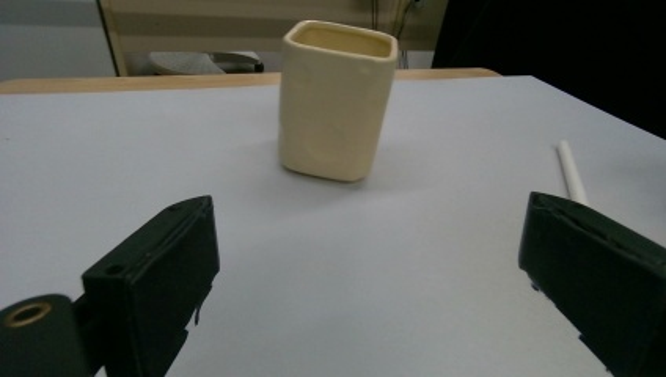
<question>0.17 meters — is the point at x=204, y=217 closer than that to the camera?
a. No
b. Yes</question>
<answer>b. Yes</answer>
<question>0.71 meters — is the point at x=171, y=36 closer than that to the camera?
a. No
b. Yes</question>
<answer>a. No</answer>
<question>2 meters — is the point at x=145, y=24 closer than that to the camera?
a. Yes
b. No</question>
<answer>a. Yes</answer>
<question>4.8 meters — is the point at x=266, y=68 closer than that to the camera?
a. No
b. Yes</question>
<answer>b. Yes</answer>
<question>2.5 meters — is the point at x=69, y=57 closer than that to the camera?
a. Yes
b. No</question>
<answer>a. Yes</answer>
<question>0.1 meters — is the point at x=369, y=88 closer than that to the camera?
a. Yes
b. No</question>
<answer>b. No</answer>
